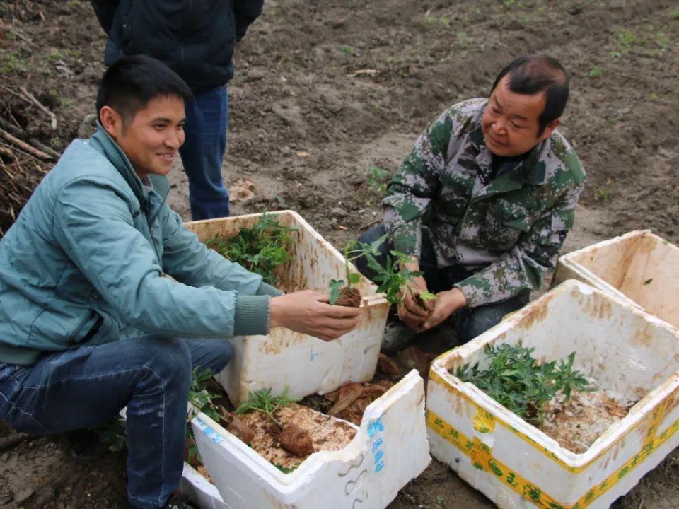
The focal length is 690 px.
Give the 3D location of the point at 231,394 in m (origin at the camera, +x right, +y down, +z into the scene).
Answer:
(-0.42, 0.55, 2.68)

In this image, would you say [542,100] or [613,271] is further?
[613,271]

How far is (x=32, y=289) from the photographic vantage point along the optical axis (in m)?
1.96

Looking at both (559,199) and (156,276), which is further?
(559,199)

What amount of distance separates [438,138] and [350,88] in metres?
3.09

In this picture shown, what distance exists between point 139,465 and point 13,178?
1962 millimetres

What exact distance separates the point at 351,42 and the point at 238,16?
142 inches

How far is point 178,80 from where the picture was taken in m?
2.10

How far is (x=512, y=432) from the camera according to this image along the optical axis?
221 cm

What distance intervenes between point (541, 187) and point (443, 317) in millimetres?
672

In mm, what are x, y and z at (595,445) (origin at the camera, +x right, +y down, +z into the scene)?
(794, 593, 2162)

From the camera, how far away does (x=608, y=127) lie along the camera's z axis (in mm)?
5670

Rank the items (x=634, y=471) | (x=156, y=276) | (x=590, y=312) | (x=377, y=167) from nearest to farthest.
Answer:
(x=156, y=276) → (x=634, y=471) → (x=590, y=312) → (x=377, y=167)

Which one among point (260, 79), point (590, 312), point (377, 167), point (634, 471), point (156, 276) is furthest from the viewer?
point (260, 79)

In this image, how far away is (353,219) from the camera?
4.29m

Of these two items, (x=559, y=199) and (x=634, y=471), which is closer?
(x=634, y=471)

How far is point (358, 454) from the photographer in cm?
204

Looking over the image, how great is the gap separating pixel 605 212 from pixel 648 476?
2388mm

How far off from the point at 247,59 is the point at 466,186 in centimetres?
388

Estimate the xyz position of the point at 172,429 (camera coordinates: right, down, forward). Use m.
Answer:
(-0.50, 0.52, 2.06)

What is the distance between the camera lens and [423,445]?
2.33 meters

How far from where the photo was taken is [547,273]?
307 centimetres

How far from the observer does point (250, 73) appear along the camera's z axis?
5.98m
